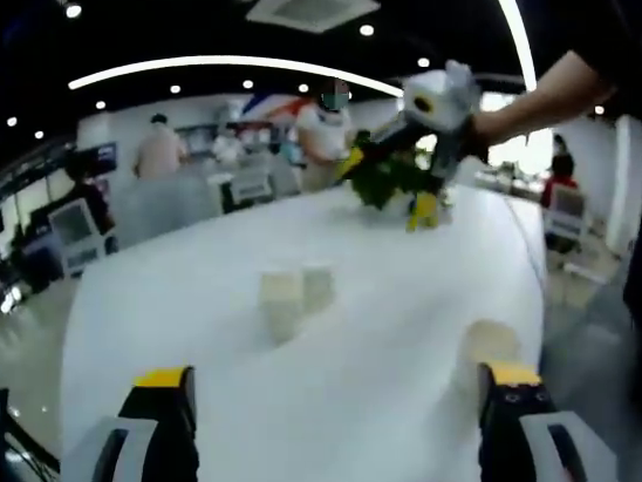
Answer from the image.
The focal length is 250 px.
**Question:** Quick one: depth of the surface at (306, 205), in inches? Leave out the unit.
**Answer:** 46.4

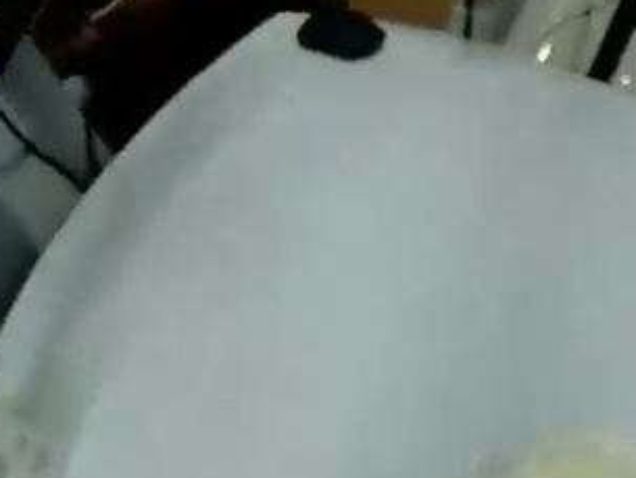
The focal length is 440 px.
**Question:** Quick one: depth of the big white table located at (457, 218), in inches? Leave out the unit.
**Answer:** 11.1

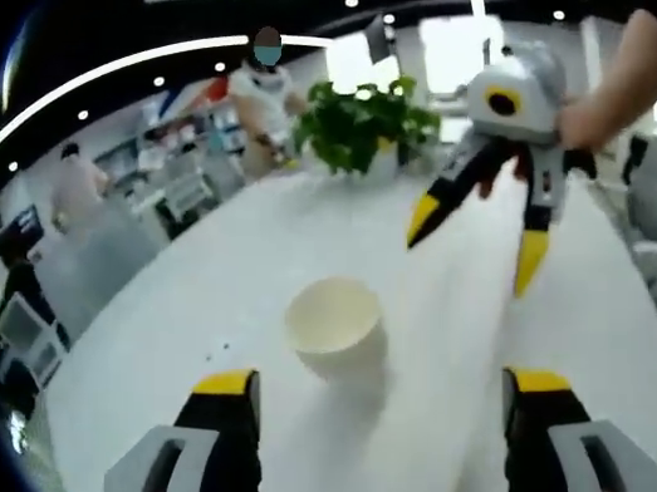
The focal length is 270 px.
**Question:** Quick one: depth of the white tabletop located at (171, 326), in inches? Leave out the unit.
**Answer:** 16.6

